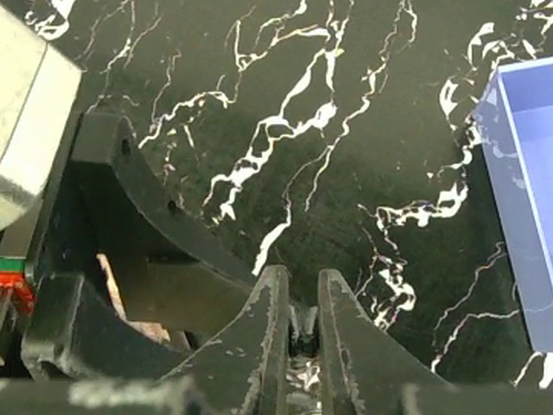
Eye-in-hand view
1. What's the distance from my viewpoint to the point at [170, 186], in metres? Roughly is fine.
approximately 0.43 metres
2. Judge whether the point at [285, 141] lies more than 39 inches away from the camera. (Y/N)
N
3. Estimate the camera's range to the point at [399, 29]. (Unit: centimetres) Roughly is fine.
approximately 43 centimetres
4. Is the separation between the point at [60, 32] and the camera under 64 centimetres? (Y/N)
Y
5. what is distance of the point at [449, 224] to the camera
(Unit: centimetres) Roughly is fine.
approximately 40 centimetres
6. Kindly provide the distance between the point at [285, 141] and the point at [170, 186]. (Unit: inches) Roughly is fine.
approximately 3 inches
